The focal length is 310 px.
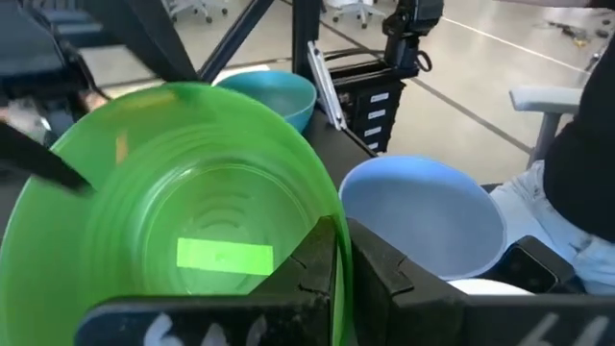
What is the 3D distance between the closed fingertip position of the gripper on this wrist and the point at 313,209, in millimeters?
22

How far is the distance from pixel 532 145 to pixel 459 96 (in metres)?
0.57

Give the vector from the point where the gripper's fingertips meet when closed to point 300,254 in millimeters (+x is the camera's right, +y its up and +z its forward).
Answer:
(-13, 0, -34)

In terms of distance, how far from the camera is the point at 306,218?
135 mm

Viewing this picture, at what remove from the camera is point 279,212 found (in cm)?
14.3

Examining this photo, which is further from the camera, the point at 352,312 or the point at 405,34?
the point at 405,34

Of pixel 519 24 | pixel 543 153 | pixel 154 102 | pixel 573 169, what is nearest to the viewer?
pixel 154 102

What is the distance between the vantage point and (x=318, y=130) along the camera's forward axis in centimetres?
50.3

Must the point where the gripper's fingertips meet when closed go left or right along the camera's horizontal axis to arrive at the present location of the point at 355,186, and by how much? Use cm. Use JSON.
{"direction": "right", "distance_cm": 3.8}

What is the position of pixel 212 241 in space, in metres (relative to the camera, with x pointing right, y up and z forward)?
(-0.048, -0.032, 0.152)

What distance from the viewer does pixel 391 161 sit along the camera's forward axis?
34.6 centimetres

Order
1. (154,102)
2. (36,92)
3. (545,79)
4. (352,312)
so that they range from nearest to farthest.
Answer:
(352,312) < (154,102) < (36,92) < (545,79)

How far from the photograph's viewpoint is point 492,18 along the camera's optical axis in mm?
3267

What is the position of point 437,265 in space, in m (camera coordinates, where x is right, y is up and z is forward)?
(0.121, -0.085, 0.293)

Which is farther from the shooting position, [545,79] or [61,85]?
[545,79]

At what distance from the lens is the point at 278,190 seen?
141mm

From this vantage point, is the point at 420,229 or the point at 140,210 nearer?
the point at 140,210

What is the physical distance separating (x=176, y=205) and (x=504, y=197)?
68.2cm

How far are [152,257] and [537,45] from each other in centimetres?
354.7

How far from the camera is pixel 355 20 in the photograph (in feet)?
10.24

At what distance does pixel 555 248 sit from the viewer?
0.56m

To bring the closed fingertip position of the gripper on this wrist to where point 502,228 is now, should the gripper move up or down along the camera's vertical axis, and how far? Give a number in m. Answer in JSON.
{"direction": "down", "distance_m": 0.026}

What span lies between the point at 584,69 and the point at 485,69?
76.7cm

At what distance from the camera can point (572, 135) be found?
1.727 ft

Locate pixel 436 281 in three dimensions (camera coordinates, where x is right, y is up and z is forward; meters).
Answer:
(0.026, -0.021, 0.063)

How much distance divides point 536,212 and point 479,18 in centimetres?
345.8

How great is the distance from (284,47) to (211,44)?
0.62m
